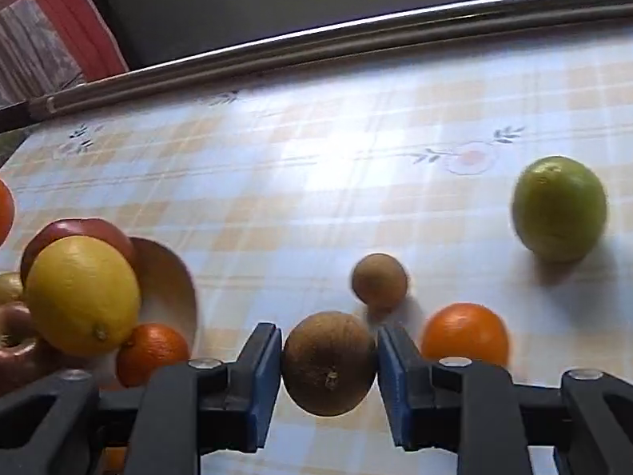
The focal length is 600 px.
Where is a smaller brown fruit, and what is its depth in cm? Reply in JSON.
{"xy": [379, 282], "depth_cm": 26.7}
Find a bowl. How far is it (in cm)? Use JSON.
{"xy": [173, 282], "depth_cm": 31.7}
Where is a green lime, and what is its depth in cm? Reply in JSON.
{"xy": [559, 208], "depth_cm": 23.7}
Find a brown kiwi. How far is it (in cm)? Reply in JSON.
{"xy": [329, 364], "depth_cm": 12.3}
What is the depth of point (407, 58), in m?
0.456
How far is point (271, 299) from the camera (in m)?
0.310
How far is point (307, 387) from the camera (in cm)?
12.3
